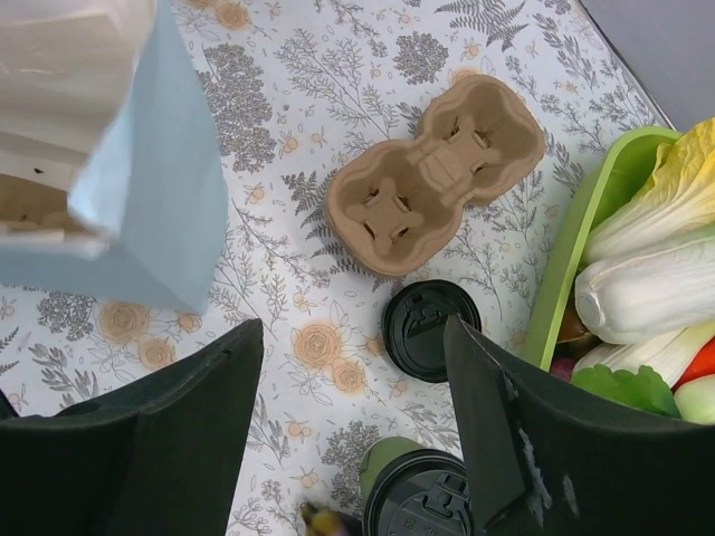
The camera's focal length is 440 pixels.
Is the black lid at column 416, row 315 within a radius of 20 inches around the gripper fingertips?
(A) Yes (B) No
(A)

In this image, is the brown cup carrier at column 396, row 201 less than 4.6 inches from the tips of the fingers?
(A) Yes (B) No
(B)

